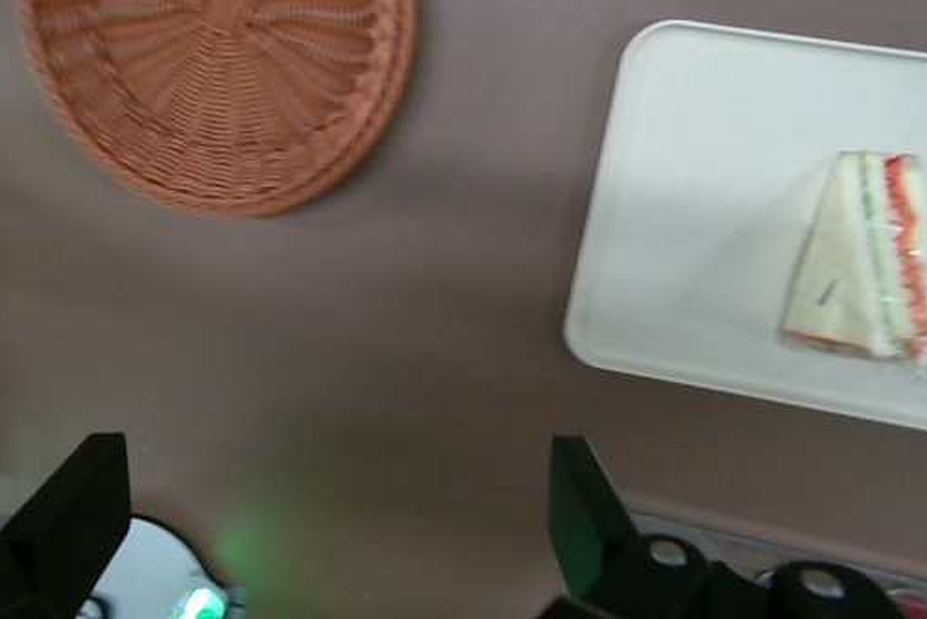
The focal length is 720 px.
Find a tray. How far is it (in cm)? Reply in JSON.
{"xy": [732, 121], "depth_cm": 50.2}
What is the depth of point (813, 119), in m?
0.492
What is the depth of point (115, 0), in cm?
54.7
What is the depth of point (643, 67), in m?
0.501
